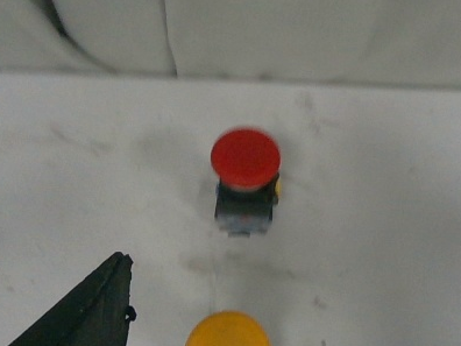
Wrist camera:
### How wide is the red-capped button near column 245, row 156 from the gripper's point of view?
Approximately 3.7 cm

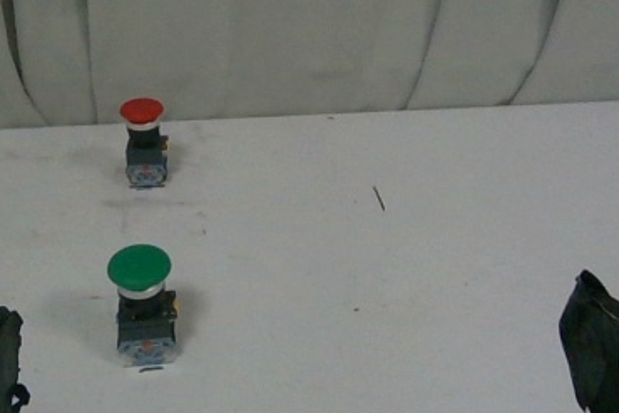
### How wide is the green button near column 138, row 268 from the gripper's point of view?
Approximately 3.6 cm

